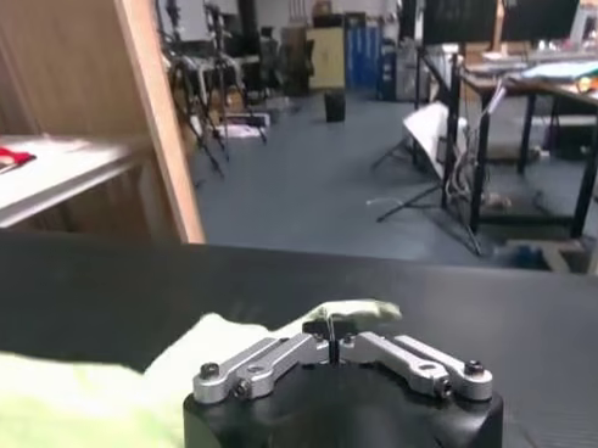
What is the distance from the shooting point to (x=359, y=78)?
719.8cm

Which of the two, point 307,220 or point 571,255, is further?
point 307,220

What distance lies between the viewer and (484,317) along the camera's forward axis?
12.50 inches

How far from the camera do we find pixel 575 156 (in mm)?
3065

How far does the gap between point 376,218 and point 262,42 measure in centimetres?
512.6

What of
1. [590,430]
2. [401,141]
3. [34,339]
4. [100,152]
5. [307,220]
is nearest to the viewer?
[590,430]

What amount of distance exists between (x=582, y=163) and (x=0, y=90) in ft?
11.385

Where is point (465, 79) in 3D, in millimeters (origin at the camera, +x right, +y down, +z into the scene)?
(802, -692, 1910)

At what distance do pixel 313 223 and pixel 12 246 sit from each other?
1930 millimetres

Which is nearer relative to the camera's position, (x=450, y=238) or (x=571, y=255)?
(x=571, y=255)

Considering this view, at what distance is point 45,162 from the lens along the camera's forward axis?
0.912m

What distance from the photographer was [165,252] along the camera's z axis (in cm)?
46.3

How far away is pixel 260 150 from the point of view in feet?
13.184

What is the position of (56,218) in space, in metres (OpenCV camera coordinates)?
(-0.891, -0.020, 1.490)

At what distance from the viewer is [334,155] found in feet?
11.896

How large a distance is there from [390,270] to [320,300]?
0.080 metres

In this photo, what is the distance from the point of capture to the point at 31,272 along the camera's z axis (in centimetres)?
45.2

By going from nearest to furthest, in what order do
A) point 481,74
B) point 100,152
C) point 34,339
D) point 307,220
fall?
point 34,339, point 100,152, point 481,74, point 307,220

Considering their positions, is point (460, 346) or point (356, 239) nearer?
point (460, 346)

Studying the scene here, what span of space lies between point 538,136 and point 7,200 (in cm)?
370.6

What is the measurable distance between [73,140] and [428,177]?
2415mm

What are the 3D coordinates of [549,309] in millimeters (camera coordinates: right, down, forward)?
(204, 70, 317)

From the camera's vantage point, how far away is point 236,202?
2.818 m
